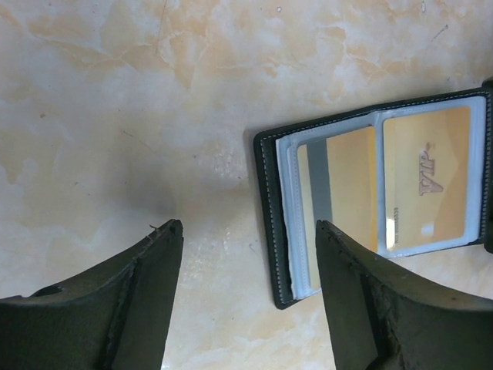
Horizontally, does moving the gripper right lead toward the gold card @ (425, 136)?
Yes

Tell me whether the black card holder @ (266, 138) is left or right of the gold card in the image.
Left

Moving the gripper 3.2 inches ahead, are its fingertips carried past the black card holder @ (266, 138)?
Yes

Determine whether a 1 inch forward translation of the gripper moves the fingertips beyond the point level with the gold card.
No

